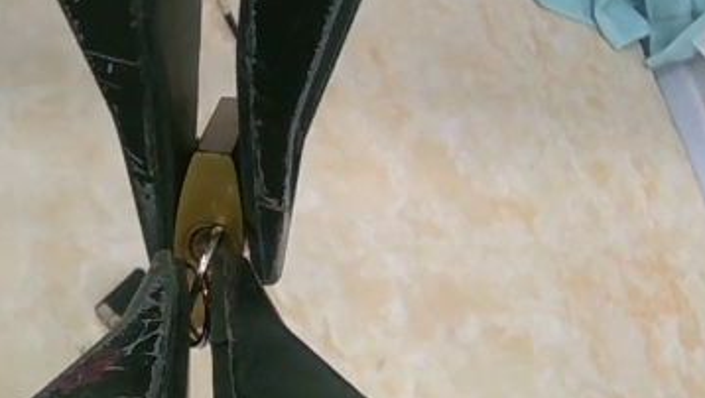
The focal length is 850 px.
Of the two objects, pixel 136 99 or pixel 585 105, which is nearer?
pixel 136 99

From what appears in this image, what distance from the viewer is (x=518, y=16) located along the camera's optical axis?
76.2 cm

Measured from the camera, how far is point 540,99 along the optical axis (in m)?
0.725

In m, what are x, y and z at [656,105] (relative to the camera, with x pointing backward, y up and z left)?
(-0.805, 0.085, -0.270)

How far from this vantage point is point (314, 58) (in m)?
0.127

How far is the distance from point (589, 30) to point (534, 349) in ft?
1.116

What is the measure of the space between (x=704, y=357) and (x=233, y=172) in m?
0.621

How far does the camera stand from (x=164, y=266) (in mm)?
134

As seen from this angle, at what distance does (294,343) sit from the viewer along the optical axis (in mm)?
103

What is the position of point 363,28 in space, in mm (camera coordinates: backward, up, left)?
(-656, 131, -7)

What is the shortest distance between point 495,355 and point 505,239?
3.60 inches

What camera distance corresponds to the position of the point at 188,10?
155 mm

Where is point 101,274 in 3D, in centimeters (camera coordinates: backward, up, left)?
(-46.3, -4.2, 14.0)

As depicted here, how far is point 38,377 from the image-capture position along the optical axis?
16.64 inches

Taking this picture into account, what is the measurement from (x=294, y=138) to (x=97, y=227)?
14.23 inches

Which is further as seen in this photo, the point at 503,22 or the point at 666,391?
the point at 503,22

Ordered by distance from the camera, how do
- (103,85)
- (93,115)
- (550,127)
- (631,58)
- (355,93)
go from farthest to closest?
(631,58), (550,127), (355,93), (93,115), (103,85)

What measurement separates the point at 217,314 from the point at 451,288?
48.3 cm

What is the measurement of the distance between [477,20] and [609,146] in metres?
0.152

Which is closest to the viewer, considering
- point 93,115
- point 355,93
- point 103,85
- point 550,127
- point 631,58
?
point 103,85

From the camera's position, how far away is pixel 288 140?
138 millimetres

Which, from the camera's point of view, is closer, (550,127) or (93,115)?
(93,115)

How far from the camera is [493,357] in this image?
58.0cm
